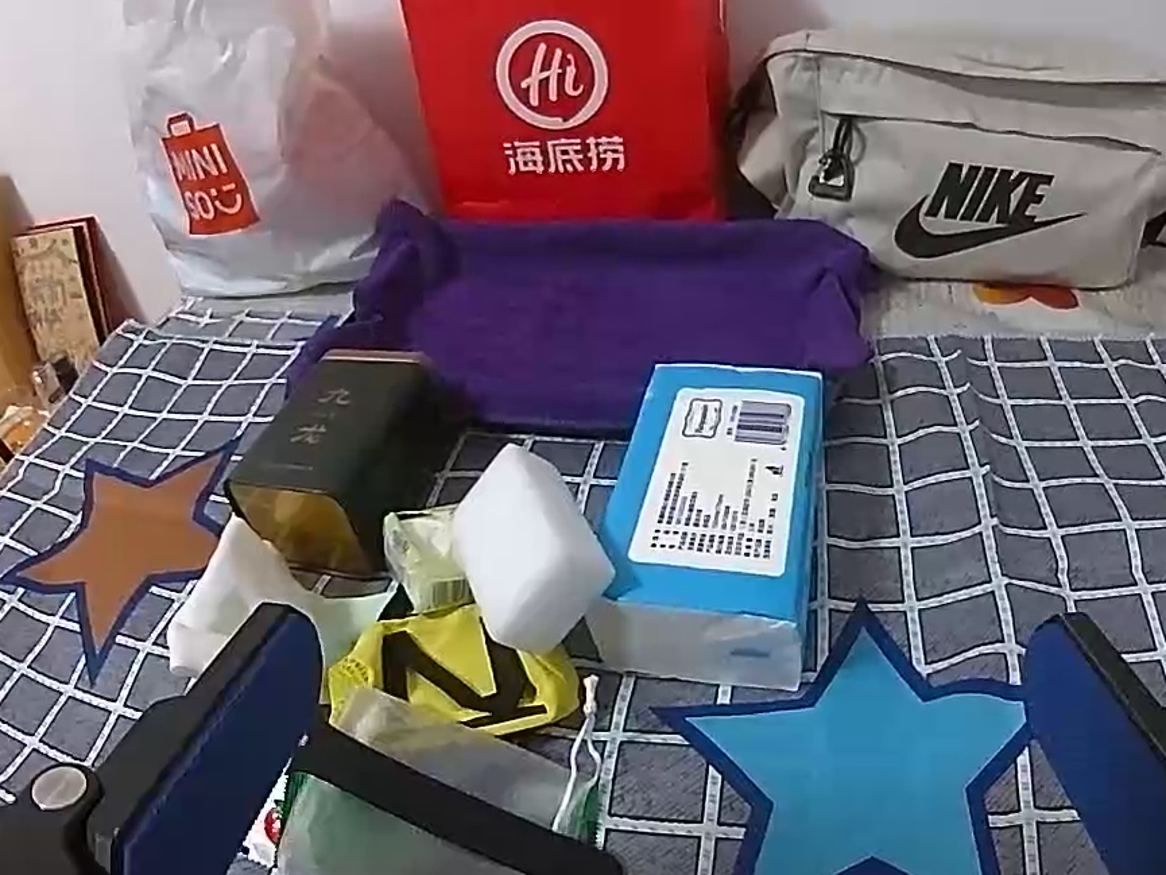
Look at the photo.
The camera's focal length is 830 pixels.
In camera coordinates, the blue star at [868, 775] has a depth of 30 cm.
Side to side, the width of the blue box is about 9 cm.
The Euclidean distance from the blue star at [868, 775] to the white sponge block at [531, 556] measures 16 cm.
